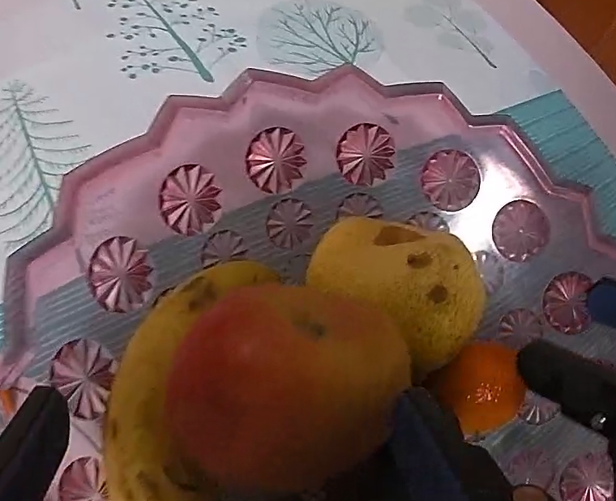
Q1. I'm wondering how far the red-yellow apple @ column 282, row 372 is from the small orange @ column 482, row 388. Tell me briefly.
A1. Straight-line distance, the small orange @ column 482, row 388 to the red-yellow apple @ column 282, row 372: 4.0in.

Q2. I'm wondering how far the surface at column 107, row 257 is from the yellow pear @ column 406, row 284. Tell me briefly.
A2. Straight-line distance, the yellow pear @ column 406, row 284 to the surface at column 107, row 257: 4.2in.

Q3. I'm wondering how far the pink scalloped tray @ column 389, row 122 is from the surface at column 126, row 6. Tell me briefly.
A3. Straight-line distance, the surface at column 126, row 6 to the pink scalloped tray @ column 389, row 122: 8.7in.

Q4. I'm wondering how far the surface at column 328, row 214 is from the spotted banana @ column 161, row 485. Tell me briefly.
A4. Straight-line distance, the spotted banana @ column 161, row 485 to the surface at column 328, row 214: 5.5in.

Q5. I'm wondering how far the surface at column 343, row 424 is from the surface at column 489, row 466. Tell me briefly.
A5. Straight-line distance, the surface at column 489, row 466 to the surface at column 343, row 424: 1.9in.

